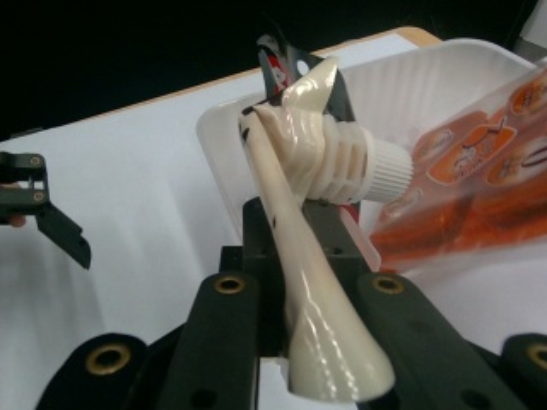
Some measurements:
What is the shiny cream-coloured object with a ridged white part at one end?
It looks like a squeezed tube with a ridged white screw cap.
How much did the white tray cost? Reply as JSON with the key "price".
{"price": "can't tell from the photo"}
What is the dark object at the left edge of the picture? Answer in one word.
Gripper
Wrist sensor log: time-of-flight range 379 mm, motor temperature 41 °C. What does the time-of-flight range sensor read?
The time-of-flight range sensor reads 379 mm.
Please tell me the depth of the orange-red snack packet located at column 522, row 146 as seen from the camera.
203 mm
